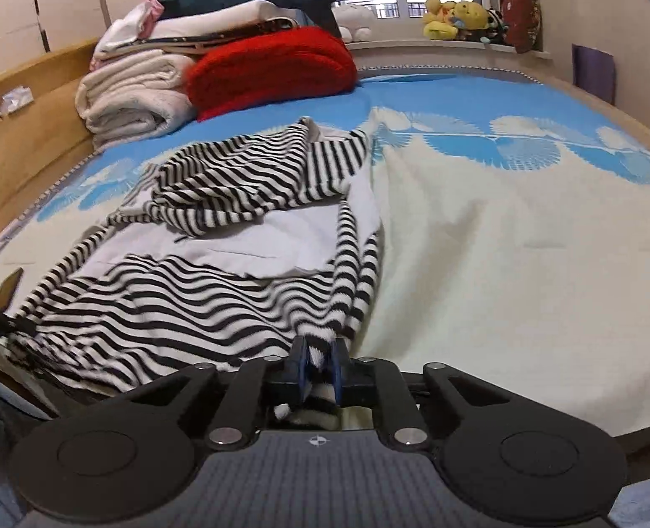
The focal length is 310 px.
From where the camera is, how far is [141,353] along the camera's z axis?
0.763ft

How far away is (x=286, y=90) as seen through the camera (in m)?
0.920

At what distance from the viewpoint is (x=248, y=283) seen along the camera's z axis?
0.965 feet

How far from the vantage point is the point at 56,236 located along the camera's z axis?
52.4cm

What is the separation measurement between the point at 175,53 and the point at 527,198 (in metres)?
1.236

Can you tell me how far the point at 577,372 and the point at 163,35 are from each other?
1.455 metres

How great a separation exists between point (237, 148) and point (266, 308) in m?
0.358

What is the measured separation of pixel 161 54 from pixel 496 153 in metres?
1.178

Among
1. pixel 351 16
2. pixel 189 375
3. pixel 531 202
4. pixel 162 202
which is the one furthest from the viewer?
pixel 351 16

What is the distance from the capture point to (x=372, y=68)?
1219mm

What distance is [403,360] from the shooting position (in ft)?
0.682

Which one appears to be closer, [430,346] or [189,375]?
[189,375]

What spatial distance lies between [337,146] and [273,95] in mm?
636

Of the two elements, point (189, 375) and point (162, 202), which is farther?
point (162, 202)

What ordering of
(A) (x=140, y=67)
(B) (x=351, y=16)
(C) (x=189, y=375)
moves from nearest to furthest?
(C) (x=189, y=375)
(A) (x=140, y=67)
(B) (x=351, y=16)

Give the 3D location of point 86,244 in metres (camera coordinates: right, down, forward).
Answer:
(-0.383, -0.034, 0.405)

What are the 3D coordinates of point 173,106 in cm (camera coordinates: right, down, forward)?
(-54.1, -57.4, 94.6)

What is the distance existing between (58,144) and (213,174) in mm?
1206

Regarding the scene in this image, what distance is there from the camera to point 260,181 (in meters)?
0.396

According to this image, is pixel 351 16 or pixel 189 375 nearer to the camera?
pixel 189 375

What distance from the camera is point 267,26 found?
0.863 metres

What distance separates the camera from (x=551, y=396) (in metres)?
0.159

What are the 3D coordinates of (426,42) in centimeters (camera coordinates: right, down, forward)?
(46.2, -99.9, 111.9)
